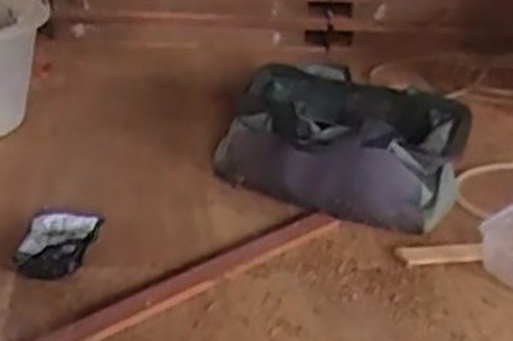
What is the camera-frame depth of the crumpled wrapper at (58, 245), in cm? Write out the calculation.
Opposite edges: (17, 272), (103, 218)
Actual size across the view: about 12.1 cm
Size in the image = sqrt((103 - 17)^2 + (272 - 218)^2) = 102 px
Focal length: about 850 px
Depth = focal length * actual size / size in the image = 850 * 12.1 / 102 = 100.8 cm
